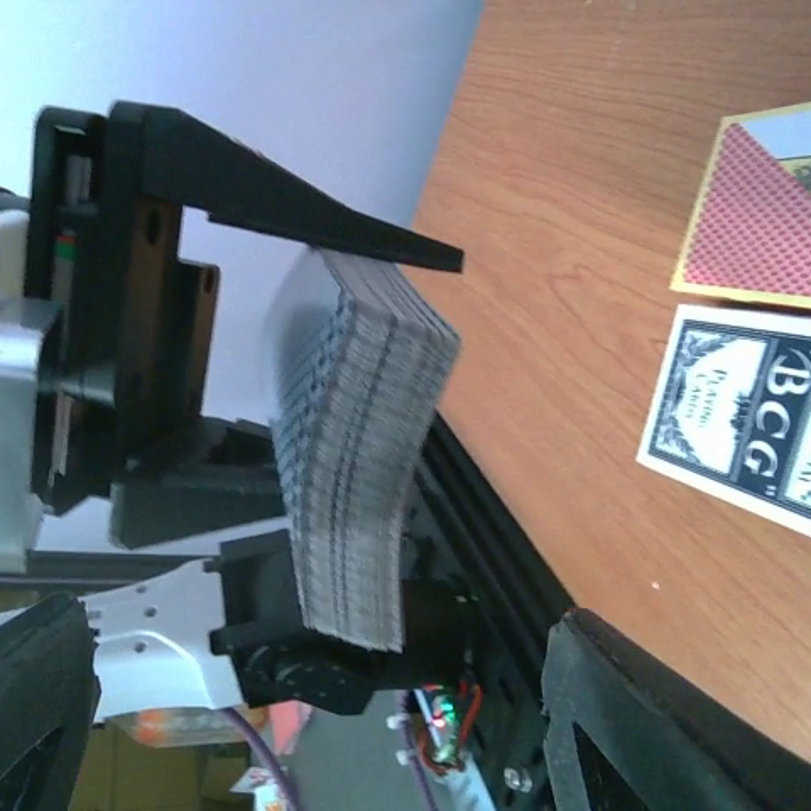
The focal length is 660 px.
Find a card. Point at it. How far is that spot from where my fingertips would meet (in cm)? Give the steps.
Where the fingertips would meet: at (325, 639), depth ≈ 9.5 cm
Card: at (754, 404), depth ≈ 21.6 cm
Ahead = object depth - fingertip depth = 21.6 - 9.5 = 12.1 cm
Right of the fingertips ≈ 14.3 cm
Down from the fingertips ≈ -3.4 cm
Total distance = √(ahead² + right² + down²) = √(12.1² + 14.3² + (-3.4)²) = 19.0 cm
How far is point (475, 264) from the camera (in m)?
0.429
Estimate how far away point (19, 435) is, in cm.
10.2
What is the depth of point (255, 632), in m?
0.320
